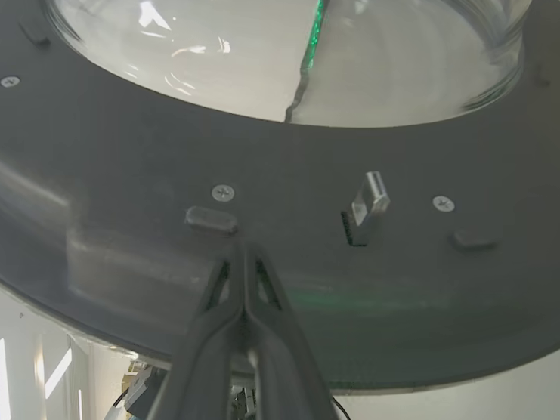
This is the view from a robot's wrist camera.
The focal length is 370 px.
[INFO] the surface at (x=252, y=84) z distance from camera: 15.9 cm
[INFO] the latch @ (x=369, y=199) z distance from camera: 12.8 cm
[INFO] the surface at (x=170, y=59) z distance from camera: 15.0 cm
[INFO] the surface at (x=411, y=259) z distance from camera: 12.4 cm
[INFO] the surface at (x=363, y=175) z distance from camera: 13.7 cm
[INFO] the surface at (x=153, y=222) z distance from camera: 11.0 cm
